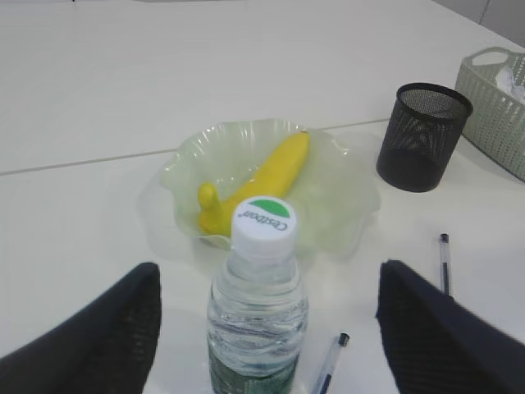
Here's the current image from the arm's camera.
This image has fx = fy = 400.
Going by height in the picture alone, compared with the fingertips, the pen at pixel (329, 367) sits lower.
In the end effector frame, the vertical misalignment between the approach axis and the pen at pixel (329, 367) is 177 millimeters down.
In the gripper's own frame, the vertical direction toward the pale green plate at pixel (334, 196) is down.
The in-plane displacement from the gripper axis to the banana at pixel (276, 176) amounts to 9 millimeters to the right and 74 millimeters down.
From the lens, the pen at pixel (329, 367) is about 320 millimeters away.
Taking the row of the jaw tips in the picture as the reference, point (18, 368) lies below it.
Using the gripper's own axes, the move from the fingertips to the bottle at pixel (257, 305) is 5 millimeters to the left, 59 millimeters down and 68 millimeters forward.
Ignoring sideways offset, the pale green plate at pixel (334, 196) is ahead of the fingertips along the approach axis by 313 millimeters.
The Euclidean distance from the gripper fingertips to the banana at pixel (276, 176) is 310 millimeters.
